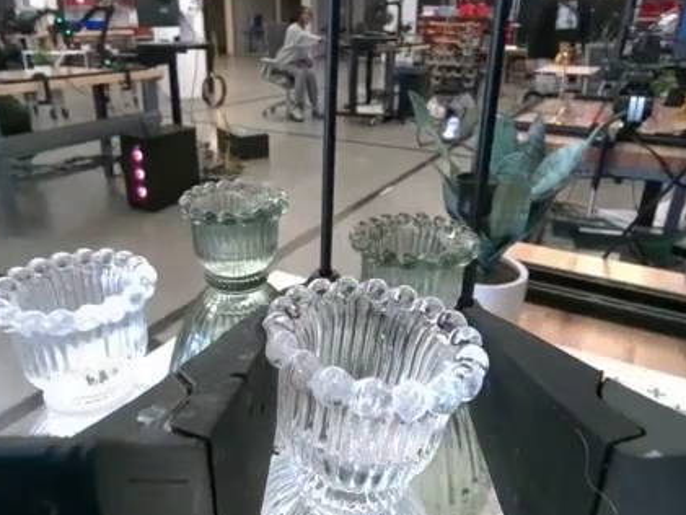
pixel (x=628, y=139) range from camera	150 cm
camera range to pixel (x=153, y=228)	301 cm
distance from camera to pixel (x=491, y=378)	9 cm
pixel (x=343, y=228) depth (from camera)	280 cm
